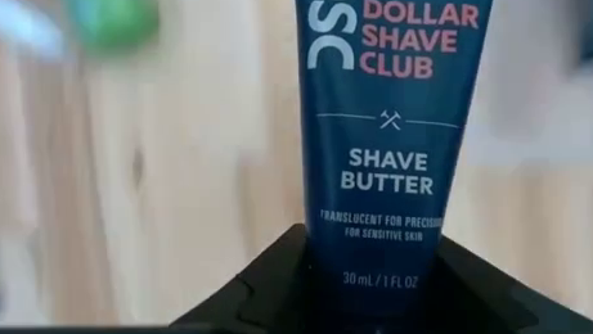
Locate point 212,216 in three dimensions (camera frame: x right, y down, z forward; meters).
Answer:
(-0.045, 0.027, 0.230)

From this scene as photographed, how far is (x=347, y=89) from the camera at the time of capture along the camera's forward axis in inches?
2.86

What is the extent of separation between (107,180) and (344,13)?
0.198m

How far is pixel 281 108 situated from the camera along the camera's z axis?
0.227 m

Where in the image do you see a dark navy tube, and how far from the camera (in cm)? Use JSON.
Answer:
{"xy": [381, 107], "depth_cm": 7.3}

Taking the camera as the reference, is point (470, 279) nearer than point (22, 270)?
Yes

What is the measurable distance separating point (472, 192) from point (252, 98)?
130 mm

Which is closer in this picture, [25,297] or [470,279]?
[470,279]

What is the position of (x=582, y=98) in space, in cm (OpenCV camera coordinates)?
(15.6, -3.8, 21.7)

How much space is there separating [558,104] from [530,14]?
0.051 meters

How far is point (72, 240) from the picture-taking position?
23.3 centimetres

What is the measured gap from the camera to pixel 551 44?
21.7 centimetres

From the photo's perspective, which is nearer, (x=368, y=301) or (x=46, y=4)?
(x=368, y=301)

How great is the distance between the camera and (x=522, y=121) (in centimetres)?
22.0

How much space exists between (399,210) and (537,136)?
0.184 metres

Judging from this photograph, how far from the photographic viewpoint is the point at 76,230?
0.765 feet

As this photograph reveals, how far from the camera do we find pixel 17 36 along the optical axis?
22.8cm

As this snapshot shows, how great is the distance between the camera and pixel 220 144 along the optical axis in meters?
0.229
